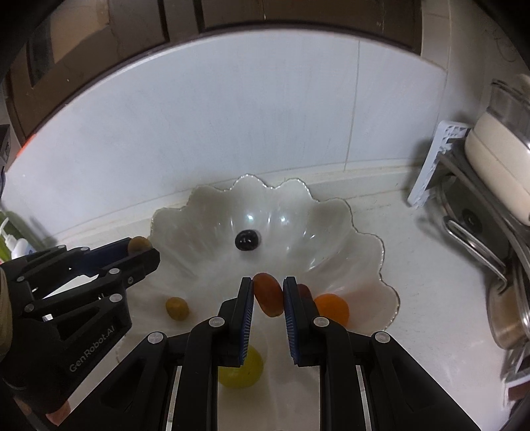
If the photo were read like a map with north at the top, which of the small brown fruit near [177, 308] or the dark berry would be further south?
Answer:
the small brown fruit
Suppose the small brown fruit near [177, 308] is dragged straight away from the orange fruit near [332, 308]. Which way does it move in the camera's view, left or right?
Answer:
left
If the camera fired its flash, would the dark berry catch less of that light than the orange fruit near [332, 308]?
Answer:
yes
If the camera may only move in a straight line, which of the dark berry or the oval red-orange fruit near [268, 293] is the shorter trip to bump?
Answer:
the oval red-orange fruit
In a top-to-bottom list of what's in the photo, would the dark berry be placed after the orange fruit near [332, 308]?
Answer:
no
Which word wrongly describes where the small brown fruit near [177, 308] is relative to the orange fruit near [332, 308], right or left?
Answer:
right
